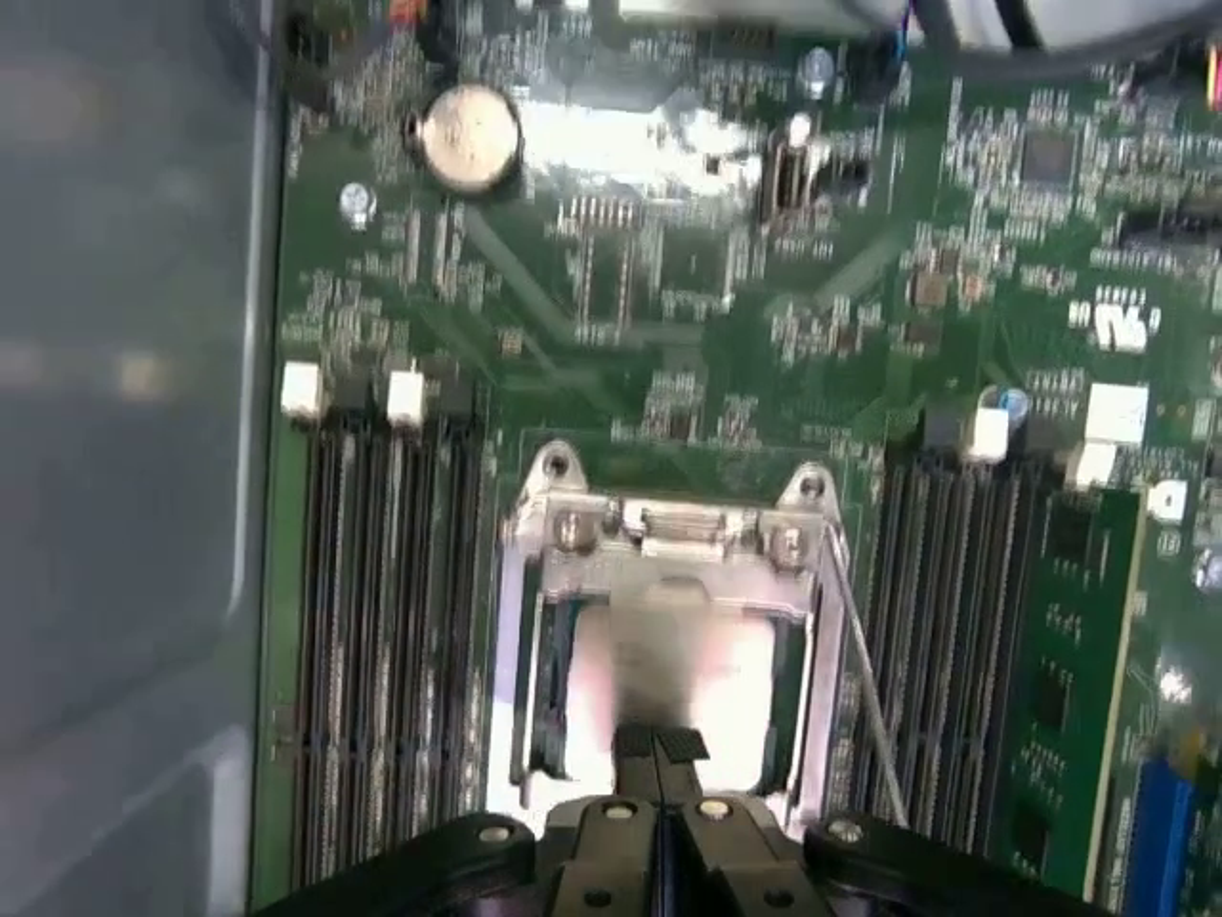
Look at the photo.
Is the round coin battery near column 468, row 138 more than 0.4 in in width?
Yes
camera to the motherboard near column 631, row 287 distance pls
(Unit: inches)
Roughly 6.5 in.
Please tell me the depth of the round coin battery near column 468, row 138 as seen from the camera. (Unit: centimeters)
Depth: 15.6 cm.
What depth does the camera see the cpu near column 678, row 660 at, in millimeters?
The depth is 163 mm.
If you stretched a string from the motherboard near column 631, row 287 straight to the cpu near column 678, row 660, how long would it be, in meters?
Looks like 0.081 m.
